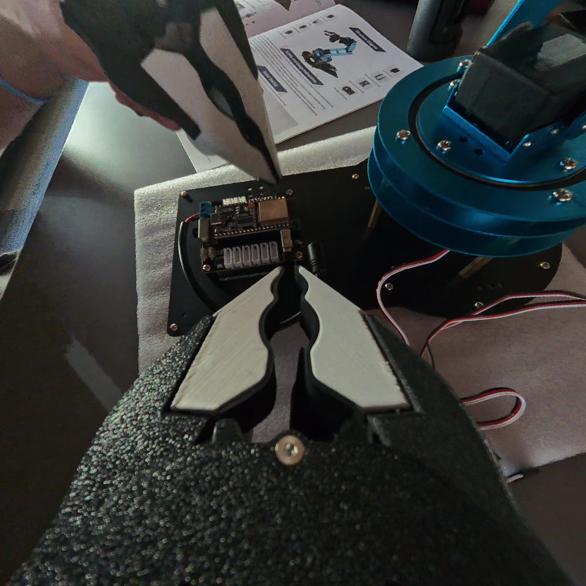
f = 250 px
**How far does the black base plate seen at (x=336, y=203) lie from the point of view of this shot? Answer in a sentence.**
It's roughly 198 mm from the lens.

**Which sits in front relative to the camera, the blue turntable seen at (x=475, y=203) or the circuit board seen at (x=247, y=231)? Answer in a sentence.**
The blue turntable sits closer.

**Is it the case that the spot at pixel (x=361, y=177) lies farther from the camera than the spot at pixel (x=217, y=468)?**
Yes.

